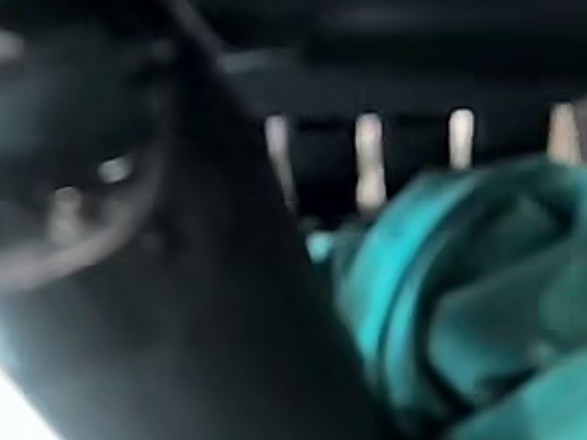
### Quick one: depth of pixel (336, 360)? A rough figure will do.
It's roughly 8 centimeters from the lens.

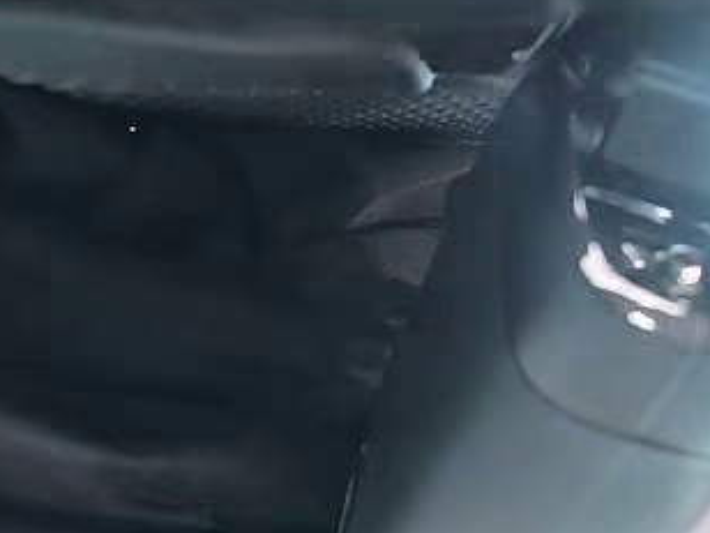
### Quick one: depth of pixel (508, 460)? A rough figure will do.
It's roughly 7 centimeters from the lens.

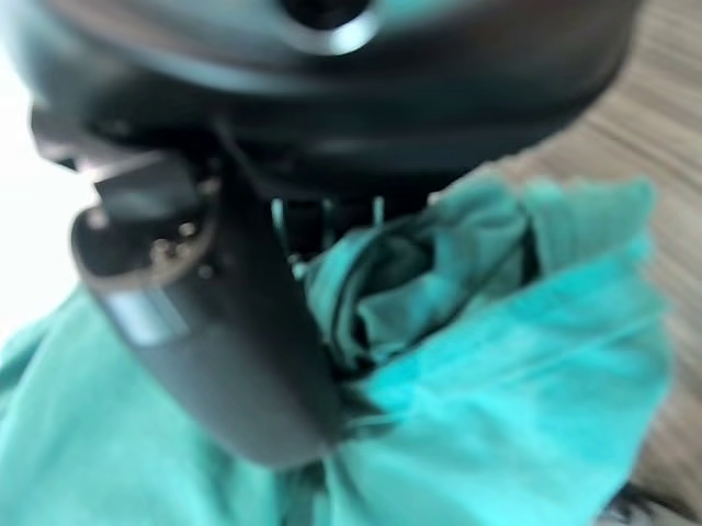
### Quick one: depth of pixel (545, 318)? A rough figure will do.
It's roughly 11 centimeters from the lens.

